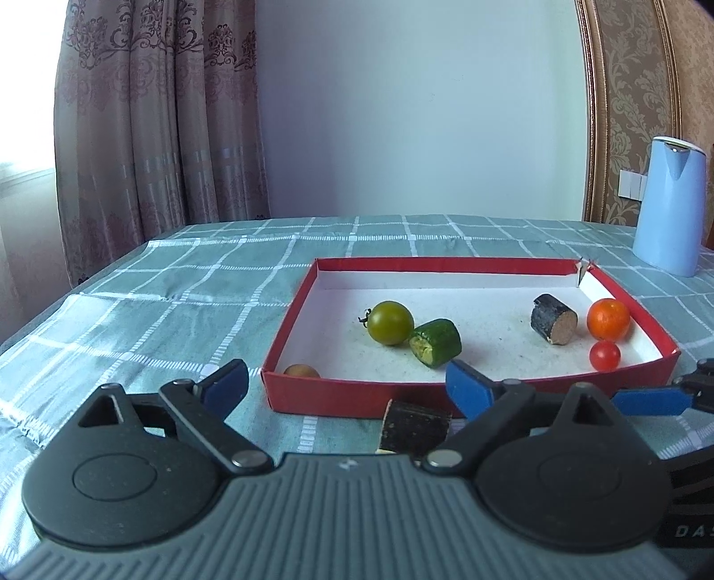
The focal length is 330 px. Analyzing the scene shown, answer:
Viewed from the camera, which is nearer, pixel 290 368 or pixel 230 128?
pixel 290 368

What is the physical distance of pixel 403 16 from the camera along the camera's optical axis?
35.48 inches

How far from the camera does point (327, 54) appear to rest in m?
1.039

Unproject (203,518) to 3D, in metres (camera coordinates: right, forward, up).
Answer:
(-0.024, 0.041, -0.039)

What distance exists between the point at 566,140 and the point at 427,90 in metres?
0.520

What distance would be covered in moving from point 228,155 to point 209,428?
1.253 metres

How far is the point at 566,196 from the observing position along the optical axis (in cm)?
96.7

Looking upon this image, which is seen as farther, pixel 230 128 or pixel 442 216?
pixel 230 128

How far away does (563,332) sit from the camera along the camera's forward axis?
0.236 meters

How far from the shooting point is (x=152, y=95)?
676mm

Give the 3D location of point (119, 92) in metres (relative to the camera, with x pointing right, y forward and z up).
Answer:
(-0.607, 0.614, 0.506)

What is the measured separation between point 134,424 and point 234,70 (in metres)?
1.377

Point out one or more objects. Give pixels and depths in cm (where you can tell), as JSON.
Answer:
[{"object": "blue kettle", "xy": [669, 205]}, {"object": "dark cut chunk", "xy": [414, 426], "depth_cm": 15.1}, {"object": "checked tablecloth", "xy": [187, 286], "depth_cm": 38.2}, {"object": "green tomato", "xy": [390, 322], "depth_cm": 24.8}]

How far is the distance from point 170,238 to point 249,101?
85.4 centimetres

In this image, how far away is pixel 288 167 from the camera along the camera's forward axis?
127.6 cm

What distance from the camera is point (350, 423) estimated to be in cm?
19.1

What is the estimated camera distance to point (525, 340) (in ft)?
0.835

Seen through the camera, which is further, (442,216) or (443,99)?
(443,99)
